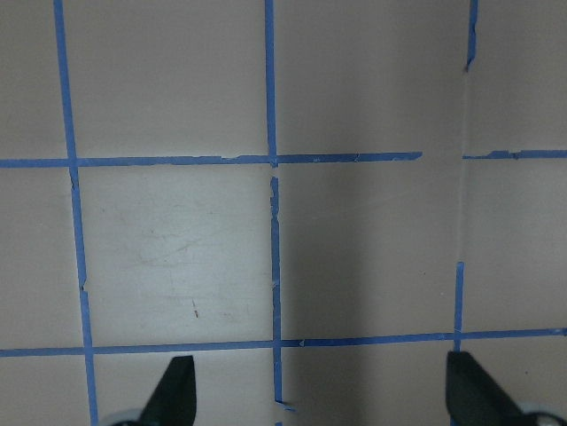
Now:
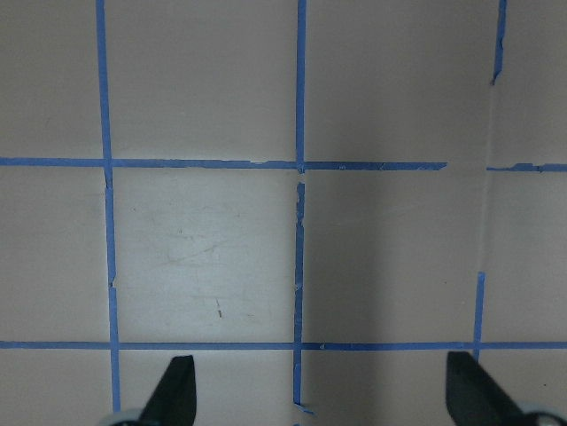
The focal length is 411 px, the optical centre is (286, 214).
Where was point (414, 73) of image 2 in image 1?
[386, 61]
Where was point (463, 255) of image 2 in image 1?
[442, 245]
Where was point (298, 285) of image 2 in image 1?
[275, 281]
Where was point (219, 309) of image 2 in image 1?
[195, 309]
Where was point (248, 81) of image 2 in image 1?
[216, 73]
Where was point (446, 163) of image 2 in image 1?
[421, 153]
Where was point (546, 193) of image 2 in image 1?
[522, 180]
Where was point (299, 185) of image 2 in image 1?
[273, 179]
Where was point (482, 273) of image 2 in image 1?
[461, 263]
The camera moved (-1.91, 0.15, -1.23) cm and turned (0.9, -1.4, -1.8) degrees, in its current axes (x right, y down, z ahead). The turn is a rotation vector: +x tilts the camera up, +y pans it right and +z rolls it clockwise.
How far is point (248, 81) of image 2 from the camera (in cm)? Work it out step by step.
Match in image 1: (216, 73)
Lens distortion: small
With the camera's turn undone = (216, 73) rotated by (-0.9, 1.4, 1.8) degrees = (231, 79)
Shift in x = 231 - 248 = -17 px
Pixels from centre = 231 - 286 = -55 px
Depth = (focal length × move right - pixels from centre × move ahead) / shift = (411 × (-1.91) - (-55) × (-1.23)) / (-17) = (-785.01 - 67.65) / (-17) = -852.66 / (-17) = 50.2 cm
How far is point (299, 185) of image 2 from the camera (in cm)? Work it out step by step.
Match in image 1: (273, 179)
Lens distortion: small
With the camera's turn undone = (273, 179) rotated by (-0.9, 1.4, 1.8) degrees = (284, 185)
Shift in x = 284 - 299 = -15 px
Pixels from centre = 284 - 286 = -2 px
Depth = (focal length × move right - pixels from centre × move ahead) / shift = (411 × (-1.91) - (-2) × (-1.23)) / (-15) = (-785.01 - 2.46) / (-15) = -787.47 / (-15) = 52.5 cm
